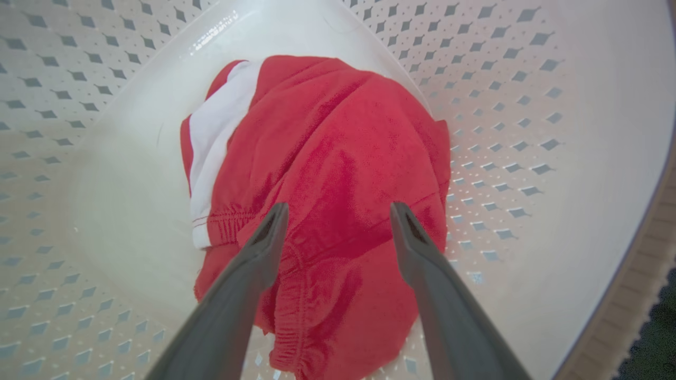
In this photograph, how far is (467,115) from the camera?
6.06 inches

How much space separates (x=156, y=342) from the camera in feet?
0.479

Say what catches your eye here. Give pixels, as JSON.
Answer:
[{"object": "clothing", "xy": [328, 132]}]

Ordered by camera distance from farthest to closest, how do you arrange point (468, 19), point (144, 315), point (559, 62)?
1. point (144, 315)
2. point (468, 19)
3. point (559, 62)

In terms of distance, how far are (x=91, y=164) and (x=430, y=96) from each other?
0.729 ft

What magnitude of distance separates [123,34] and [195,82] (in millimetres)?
43

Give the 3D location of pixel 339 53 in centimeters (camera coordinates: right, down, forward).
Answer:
(0.0, -10.5, 17.7)

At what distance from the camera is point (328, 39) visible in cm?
17.4

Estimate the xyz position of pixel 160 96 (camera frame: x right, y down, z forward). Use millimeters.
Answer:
(-114, -67, 155)

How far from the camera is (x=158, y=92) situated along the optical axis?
0.507 ft

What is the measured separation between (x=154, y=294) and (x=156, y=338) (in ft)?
0.090

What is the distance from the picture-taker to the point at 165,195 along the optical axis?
0.162 meters

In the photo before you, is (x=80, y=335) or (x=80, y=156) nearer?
(x=80, y=335)

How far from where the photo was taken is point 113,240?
0.512 ft

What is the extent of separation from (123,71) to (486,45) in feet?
0.685

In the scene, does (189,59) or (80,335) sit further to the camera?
(189,59)

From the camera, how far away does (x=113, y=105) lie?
14.6cm

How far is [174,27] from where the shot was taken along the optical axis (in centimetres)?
15.0
